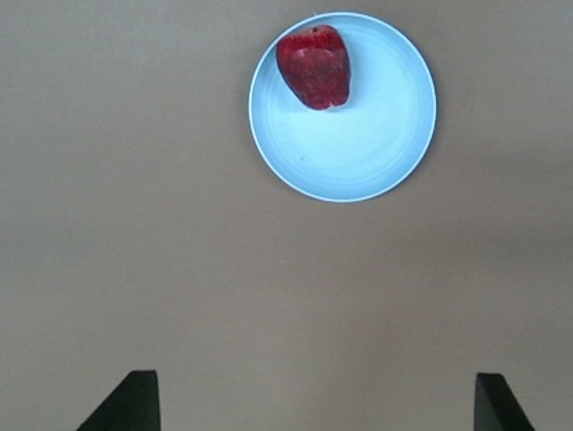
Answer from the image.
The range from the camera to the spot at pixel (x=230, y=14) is 58 cm.
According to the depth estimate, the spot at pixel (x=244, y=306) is 66 cm from the camera.
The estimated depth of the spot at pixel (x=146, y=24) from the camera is 59 cm.
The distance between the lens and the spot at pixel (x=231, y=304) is 66 cm.
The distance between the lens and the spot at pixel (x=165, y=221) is 65 cm.
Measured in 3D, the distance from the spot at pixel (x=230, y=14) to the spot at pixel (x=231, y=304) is 33 cm.
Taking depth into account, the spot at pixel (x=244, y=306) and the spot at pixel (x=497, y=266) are 31 cm apart.
